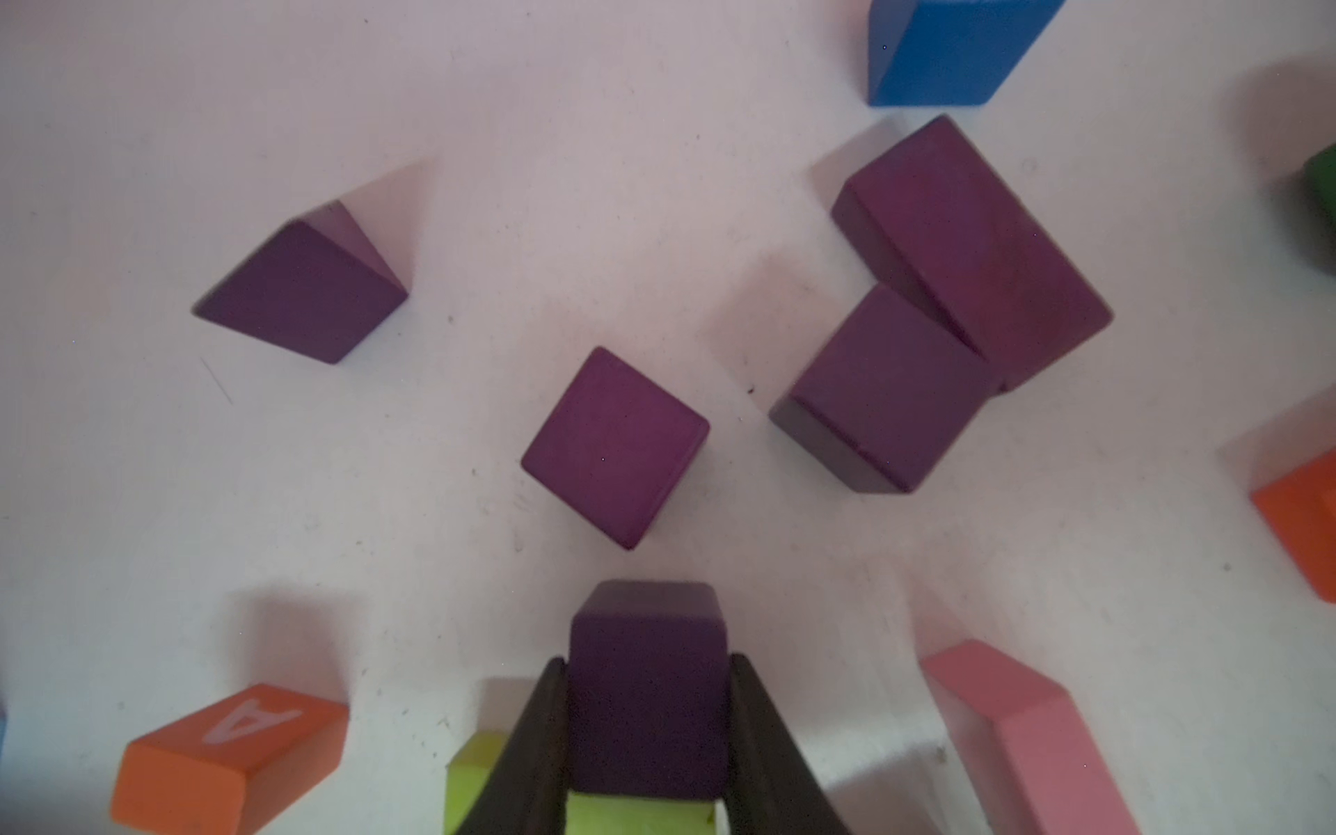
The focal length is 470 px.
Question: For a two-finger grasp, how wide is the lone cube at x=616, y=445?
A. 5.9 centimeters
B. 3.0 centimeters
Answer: B. 3.0 centimeters

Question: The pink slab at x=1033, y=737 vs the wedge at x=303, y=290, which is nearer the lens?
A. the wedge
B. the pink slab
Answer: B. the pink slab

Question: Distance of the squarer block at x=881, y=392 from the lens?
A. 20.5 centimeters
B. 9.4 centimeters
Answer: B. 9.4 centimeters

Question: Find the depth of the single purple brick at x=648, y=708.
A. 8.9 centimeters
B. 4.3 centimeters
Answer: A. 8.9 centimeters

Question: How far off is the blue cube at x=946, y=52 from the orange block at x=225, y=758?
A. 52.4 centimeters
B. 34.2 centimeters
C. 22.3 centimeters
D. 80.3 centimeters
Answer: C. 22.3 centimeters

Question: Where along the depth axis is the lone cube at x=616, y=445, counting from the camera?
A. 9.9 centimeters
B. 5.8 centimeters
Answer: A. 9.9 centimeters

